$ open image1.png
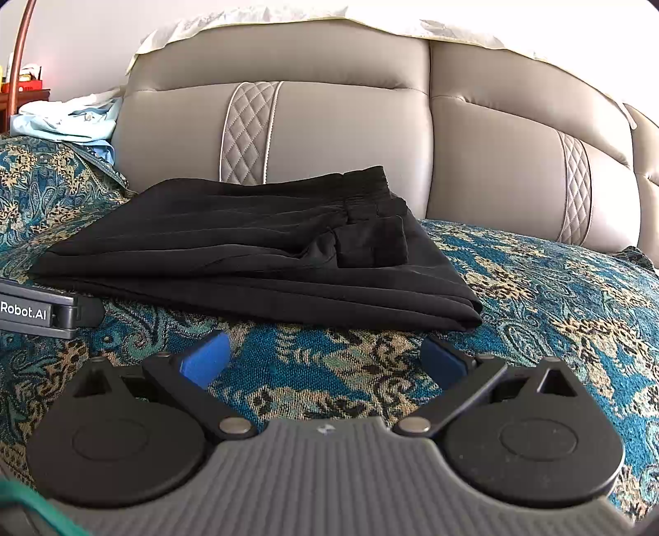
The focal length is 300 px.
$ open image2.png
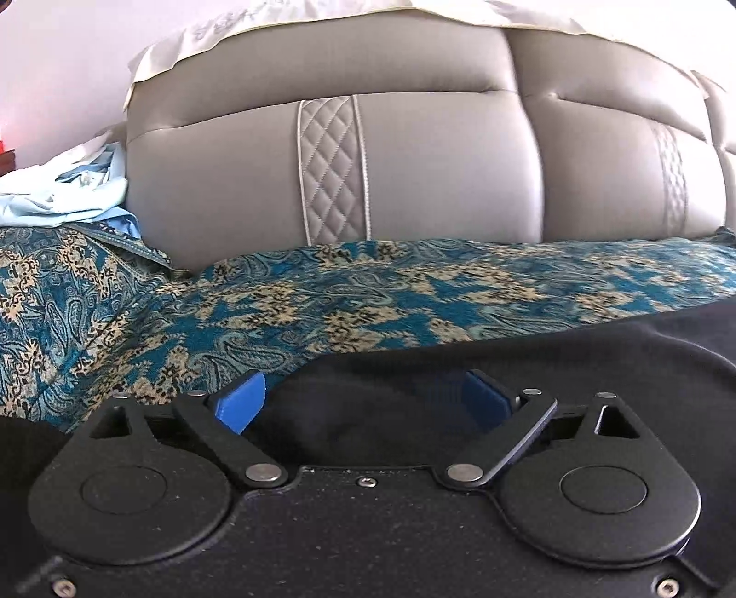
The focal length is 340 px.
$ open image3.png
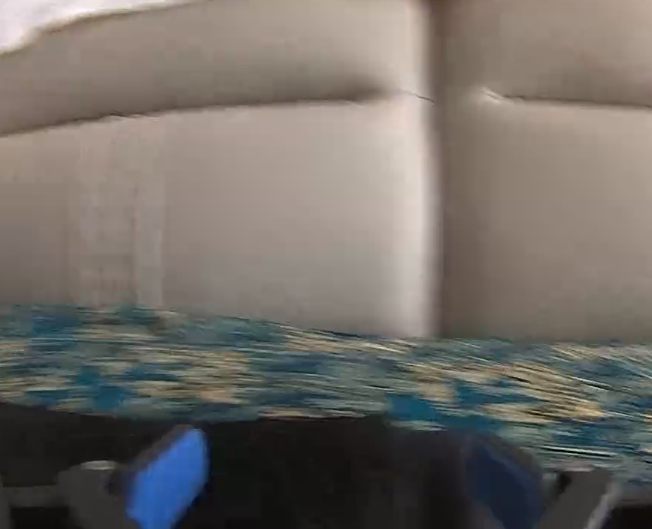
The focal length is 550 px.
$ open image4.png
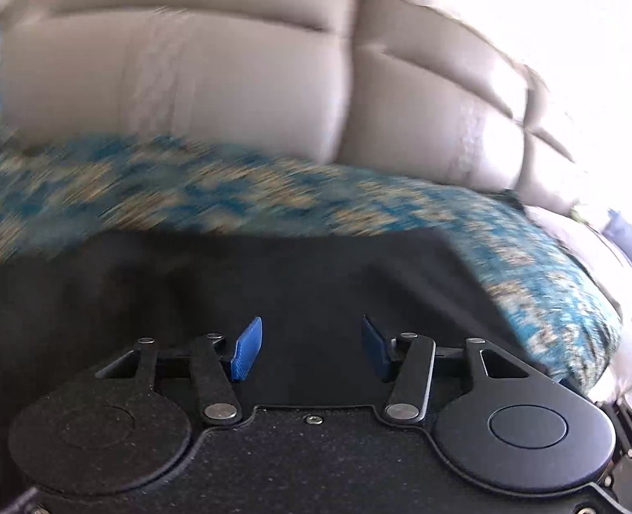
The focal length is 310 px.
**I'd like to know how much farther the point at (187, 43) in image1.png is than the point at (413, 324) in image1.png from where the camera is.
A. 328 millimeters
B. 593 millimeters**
A

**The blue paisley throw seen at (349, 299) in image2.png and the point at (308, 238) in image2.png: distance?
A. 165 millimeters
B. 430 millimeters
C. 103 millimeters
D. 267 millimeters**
A

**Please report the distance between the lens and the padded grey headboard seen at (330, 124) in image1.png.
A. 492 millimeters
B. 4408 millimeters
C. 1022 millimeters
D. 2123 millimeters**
A

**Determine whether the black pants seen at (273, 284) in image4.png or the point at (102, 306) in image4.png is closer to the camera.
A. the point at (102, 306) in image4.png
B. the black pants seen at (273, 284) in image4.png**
A

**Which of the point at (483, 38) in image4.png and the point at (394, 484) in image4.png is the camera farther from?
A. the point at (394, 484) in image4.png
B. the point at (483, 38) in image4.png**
B

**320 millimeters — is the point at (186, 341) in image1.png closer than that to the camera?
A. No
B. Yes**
B

